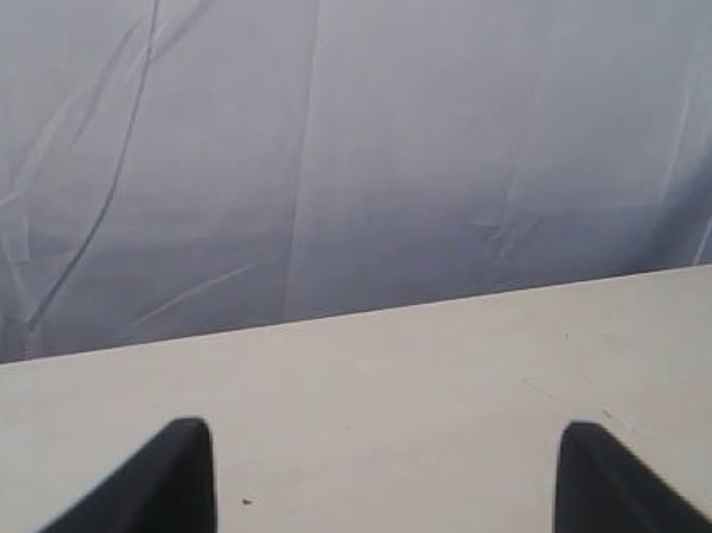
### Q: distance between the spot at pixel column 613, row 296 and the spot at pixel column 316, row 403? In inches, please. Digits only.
14.8

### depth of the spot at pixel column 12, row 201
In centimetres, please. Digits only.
70.9

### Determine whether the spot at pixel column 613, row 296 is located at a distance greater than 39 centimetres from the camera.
yes

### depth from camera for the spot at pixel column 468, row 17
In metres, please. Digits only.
0.779

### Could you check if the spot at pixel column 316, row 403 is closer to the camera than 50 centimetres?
no

